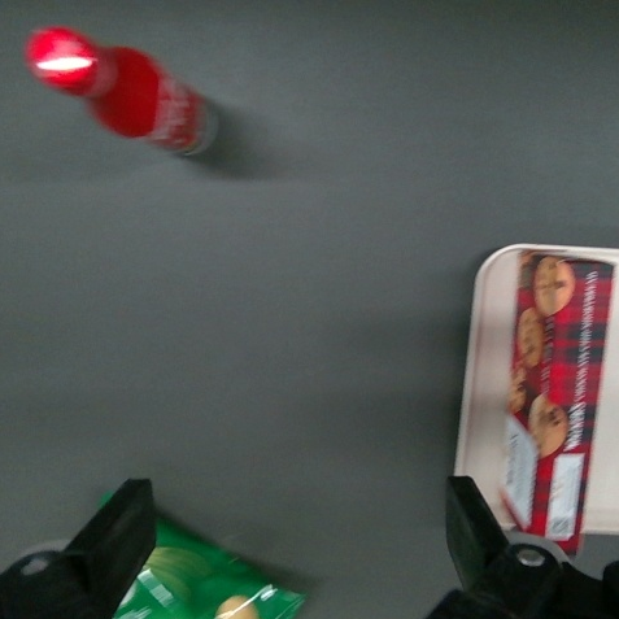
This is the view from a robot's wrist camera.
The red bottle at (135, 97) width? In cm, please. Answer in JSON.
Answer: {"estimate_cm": 5.2}
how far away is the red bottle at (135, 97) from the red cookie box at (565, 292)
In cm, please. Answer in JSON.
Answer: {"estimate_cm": 30.0}
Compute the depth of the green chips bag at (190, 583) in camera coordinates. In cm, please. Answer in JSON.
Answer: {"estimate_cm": 44.8}
